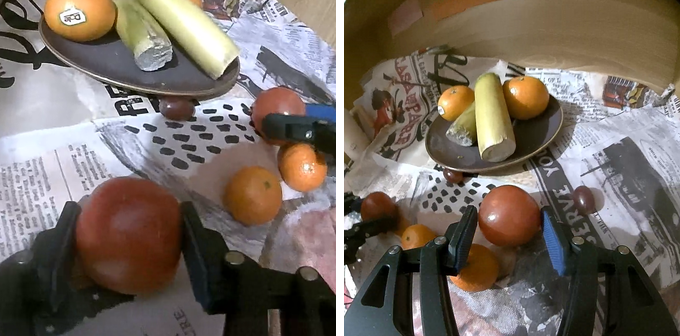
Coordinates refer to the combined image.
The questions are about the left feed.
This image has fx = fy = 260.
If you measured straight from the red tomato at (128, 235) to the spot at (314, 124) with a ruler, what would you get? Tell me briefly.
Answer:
roughly 0.141 metres
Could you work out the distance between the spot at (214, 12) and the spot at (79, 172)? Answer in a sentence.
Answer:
That's roughly 0.371 metres.
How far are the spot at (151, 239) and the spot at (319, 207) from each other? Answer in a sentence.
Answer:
It's about 0.149 metres.
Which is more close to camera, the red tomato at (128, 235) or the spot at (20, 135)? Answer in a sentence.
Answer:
The red tomato at (128, 235) sits closer.
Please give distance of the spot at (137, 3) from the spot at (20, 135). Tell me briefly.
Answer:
approx 0.157 metres
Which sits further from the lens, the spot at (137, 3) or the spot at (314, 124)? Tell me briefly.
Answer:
The spot at (137, 3), I'd say.
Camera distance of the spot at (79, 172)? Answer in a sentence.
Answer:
Its depth is about 0.140 metres.
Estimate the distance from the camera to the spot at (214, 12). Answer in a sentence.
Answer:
The spot at (214, 12) sits about 0.370 metres away.
